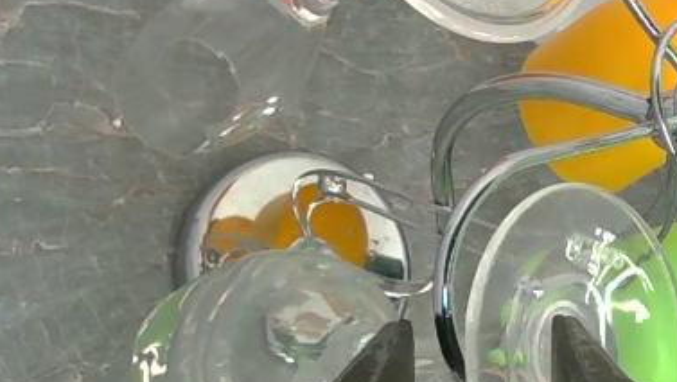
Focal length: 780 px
[request] Please verify whether the lens is less than 40 inches from point column 119, row 373. Yes or no?
[reply] yes
[request] Point column 383, row 88 — depth?
[reply] 21.9 inches
[request] farther from camera: point column 510, row 26 or point column 79, row 56?
[reply] point column 79, row 56
[request] depth from camera for point column 97, row 130
[reply] 18.4 inches
[request] Tell me the distance between the camera and point column 24, row 332.
[reply] 16.8 inches
